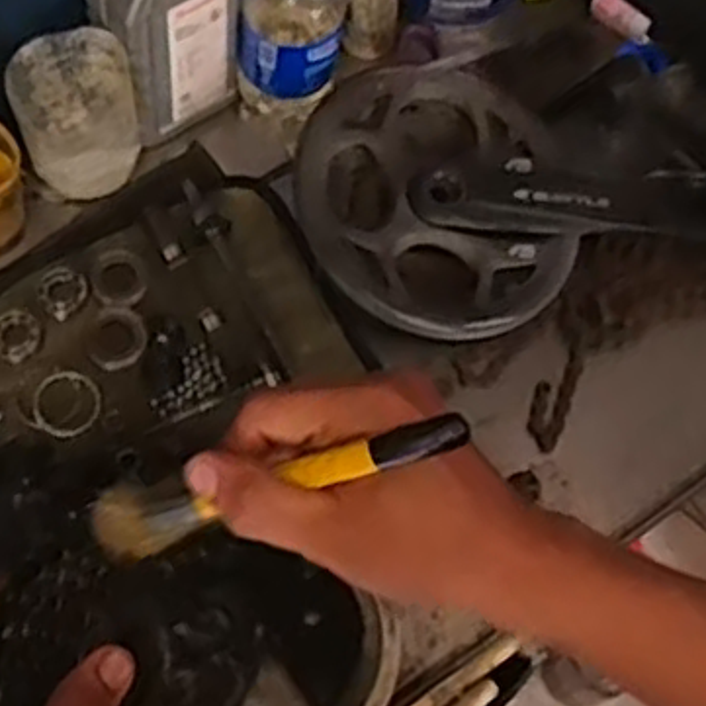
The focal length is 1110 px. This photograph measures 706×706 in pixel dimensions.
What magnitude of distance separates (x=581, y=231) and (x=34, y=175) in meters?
0.339

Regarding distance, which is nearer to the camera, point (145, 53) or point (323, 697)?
point (323, 697)

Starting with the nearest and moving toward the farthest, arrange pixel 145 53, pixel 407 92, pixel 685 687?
1. pixel 685 687
2. pixel 145 53
3. pixel 407 92

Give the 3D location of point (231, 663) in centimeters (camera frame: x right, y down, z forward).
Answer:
(-6.2, 15.9, 56.9)

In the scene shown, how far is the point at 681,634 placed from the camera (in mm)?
410

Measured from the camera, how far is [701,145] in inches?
28.27

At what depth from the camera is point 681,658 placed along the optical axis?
0.410 meters

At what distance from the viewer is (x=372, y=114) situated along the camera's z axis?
68.7 cm

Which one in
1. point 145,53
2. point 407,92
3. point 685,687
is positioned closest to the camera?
point 685,687

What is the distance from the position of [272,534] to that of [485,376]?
28.5 cm

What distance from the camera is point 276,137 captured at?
0.739 metres

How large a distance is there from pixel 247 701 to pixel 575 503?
0.214 m

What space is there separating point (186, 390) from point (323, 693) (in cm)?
18.7

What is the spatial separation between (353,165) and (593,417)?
0.686 feet

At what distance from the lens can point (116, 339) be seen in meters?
0.645

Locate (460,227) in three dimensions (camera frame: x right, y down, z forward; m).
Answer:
(0.064, -0.076, 0.680)

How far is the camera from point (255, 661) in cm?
57.1

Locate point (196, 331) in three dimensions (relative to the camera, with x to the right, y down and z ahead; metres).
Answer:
(-0.093, -0.013, 0.657)

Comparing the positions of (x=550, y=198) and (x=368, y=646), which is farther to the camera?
(x=550, y=198)

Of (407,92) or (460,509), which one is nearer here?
(460,509)

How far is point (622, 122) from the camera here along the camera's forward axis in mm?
744

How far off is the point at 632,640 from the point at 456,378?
0.271 meters

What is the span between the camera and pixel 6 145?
618 millimetres
